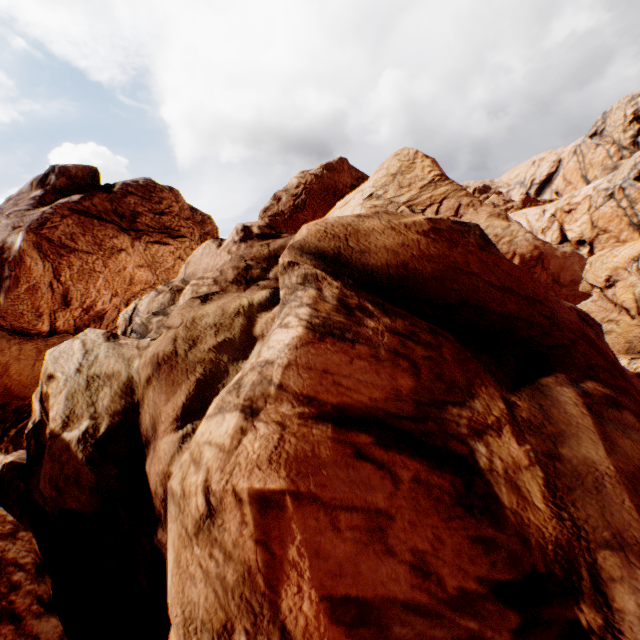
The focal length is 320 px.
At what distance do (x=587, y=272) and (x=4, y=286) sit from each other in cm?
3826

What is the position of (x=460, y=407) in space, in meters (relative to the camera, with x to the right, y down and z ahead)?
(2.20, 1.37, 5.00)

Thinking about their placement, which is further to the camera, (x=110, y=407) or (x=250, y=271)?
(x=250, y=271)

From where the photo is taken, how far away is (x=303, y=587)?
263cm

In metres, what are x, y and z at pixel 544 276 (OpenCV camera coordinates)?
(20.29, -3.93, 28.92)

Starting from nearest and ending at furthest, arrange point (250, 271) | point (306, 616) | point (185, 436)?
point (306, 616) < point (185, 436) < point (250, 271)

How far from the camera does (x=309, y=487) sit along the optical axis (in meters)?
3.05

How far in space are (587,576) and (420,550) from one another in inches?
80.8

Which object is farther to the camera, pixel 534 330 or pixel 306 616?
pixel 534 330

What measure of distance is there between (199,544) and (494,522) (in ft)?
11.5

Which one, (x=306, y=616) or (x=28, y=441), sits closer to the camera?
(x=306, y=616)

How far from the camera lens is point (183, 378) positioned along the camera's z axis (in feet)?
20.5

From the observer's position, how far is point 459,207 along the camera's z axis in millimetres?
34250

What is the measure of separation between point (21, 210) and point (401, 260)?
2969 cm

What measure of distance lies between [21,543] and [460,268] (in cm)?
913

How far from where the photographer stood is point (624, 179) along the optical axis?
39.8 meters

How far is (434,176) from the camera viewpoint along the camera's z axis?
1459 inches

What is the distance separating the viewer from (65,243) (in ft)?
74.1

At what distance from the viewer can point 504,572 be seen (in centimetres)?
365

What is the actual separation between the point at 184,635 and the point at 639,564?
16.0 feet

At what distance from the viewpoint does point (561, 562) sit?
3791mm

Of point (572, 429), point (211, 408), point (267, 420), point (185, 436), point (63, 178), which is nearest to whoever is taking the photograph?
point (267, 420)

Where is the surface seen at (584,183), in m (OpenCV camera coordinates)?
(65.56, -33.83, 79.31)
